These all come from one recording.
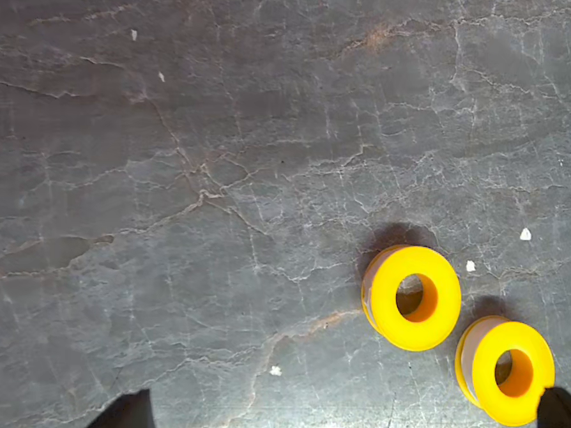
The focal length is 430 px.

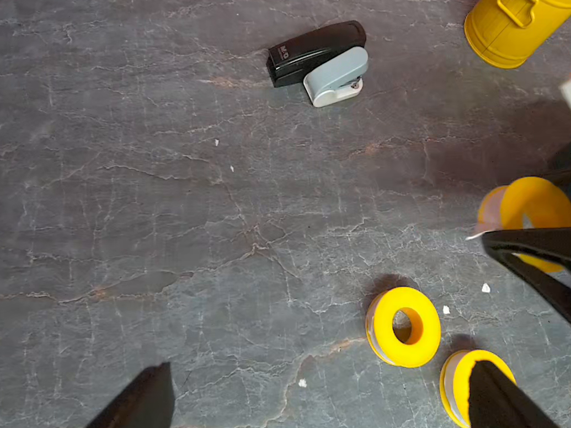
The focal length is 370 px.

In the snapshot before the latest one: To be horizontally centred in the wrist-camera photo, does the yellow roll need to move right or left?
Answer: left
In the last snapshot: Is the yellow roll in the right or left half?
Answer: right
